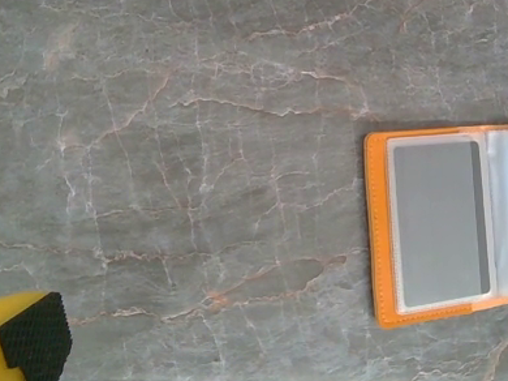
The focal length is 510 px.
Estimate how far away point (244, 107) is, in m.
0.266
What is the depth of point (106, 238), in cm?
24.5
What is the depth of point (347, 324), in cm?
27.3
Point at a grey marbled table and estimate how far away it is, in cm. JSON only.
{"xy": [162, 75], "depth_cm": 25.6}
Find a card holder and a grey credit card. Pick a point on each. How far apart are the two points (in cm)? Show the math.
Card holder: pixel (378, 245), depth ≈ 27.2 cm
Grey credit card: pixel (437, 222), depth ≈ 27.9 cm
Difference across the image ≈ 3.5 cm
Depth difference = 27.9 - 27.2 = 0.7 cm
Straight-line distance = √(difference across the image² + depth difference²) = √(3.5² + 0.7²) = 3.6 cm
